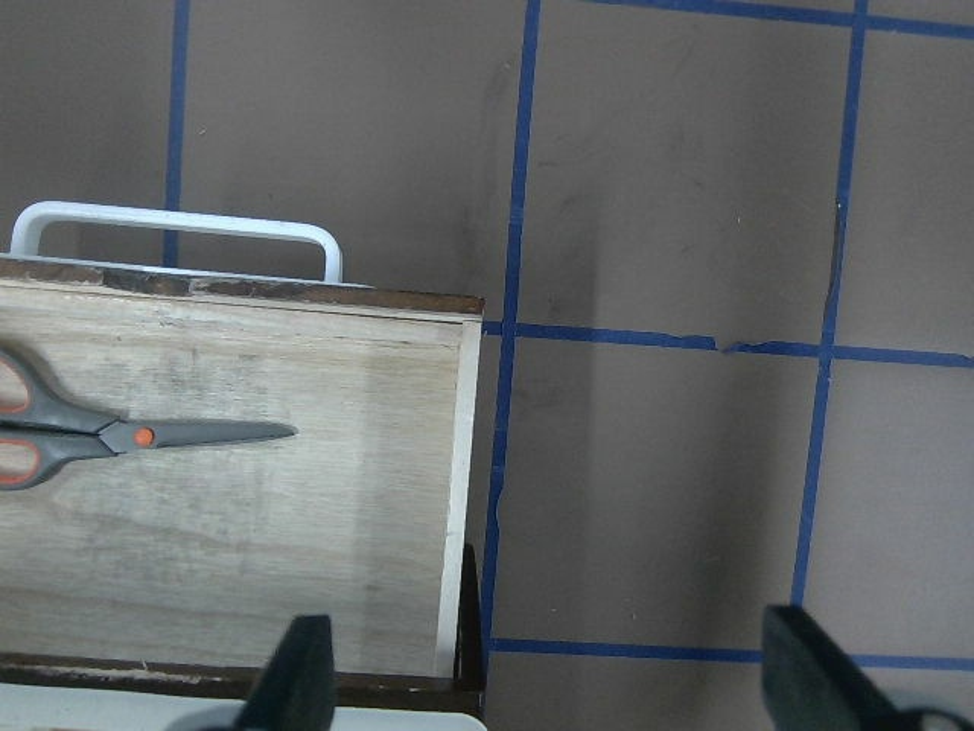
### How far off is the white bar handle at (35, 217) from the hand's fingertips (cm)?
roughly 34.0 cm

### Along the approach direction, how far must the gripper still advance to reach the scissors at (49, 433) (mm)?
roughly 219 mm

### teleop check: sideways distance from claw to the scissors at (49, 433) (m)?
left by 0.252 m

